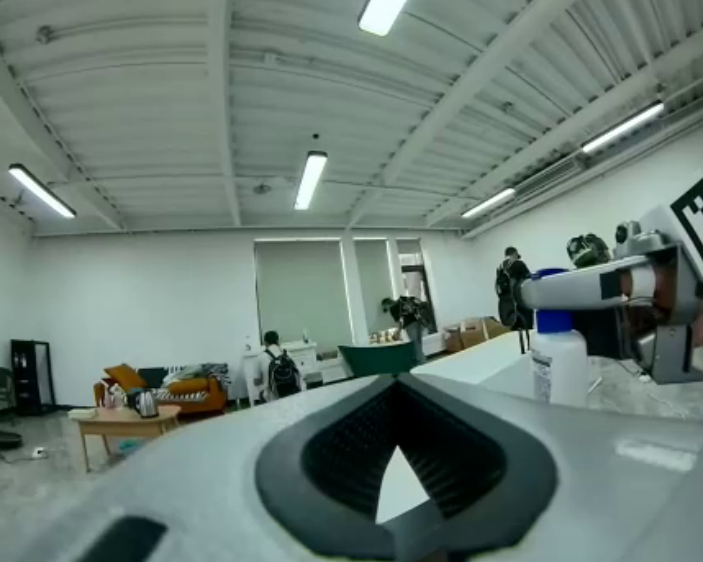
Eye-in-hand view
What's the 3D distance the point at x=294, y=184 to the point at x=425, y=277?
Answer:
~3.25 metres
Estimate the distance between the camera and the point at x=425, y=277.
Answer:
~4.93 metres
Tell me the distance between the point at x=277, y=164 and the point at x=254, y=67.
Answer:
~1.31 metres
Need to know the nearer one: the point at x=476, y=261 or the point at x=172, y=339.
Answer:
the point at x=172, y=339
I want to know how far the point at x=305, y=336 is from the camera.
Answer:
~3.89 metres
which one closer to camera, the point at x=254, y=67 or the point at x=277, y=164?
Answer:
the point at x=254, y=67
